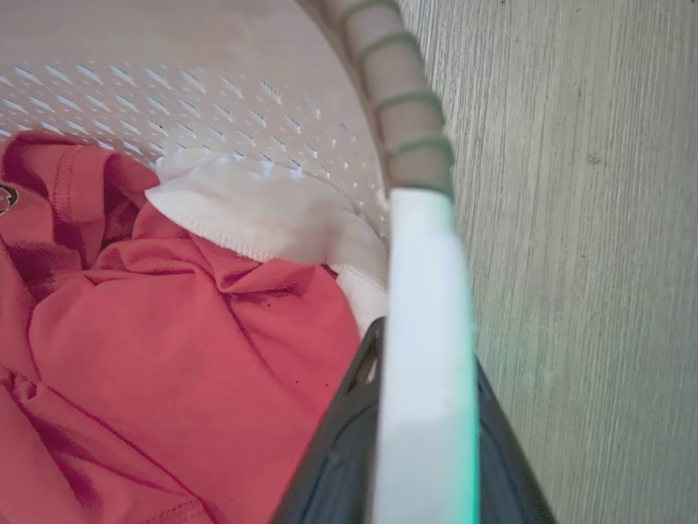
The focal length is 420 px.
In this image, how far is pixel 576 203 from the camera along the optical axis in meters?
0.20

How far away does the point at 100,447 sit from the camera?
0.19 metres

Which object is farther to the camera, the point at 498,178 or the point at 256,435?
the point at 498,178

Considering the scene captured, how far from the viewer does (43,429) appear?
7.70 inches

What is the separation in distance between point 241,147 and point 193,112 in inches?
0.90

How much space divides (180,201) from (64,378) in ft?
0.30

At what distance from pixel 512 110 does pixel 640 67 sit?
6.9 centimetres

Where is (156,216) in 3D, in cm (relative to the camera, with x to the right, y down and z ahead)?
(-8.9, -2.1, 21.2)

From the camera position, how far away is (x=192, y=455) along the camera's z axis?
192 mm

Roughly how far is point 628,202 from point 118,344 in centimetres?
24.8

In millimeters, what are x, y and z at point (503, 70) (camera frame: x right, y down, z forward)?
(83, -103, 215)

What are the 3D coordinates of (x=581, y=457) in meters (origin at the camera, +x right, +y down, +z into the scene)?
(0.117, 0.099, 0.199)

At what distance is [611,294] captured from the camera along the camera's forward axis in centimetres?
19.7

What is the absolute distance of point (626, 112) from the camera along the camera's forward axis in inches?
7.75

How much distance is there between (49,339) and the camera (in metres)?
0.20

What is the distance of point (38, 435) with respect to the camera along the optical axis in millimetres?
190

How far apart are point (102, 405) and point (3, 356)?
4.8 centimetres

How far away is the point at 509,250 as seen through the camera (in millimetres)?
212

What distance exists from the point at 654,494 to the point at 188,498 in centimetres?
21.8
